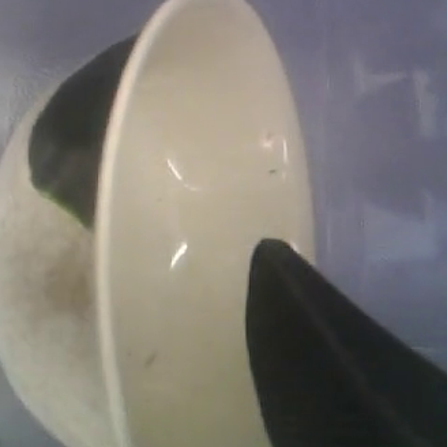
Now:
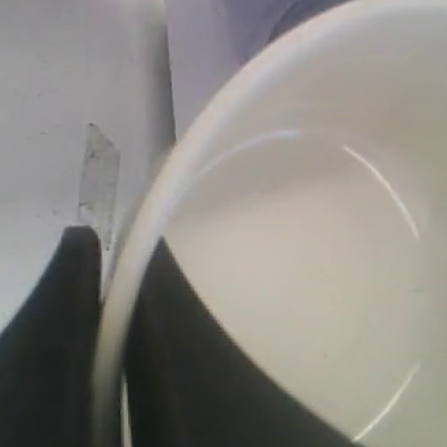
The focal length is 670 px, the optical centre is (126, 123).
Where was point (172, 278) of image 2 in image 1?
on the gripper
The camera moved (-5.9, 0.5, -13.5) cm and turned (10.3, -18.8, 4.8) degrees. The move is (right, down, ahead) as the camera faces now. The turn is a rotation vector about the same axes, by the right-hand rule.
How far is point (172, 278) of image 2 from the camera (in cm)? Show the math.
Same point in image 1: it moves with the camera, so can't triangulate
Depth by eye ≈ 10.1 cm
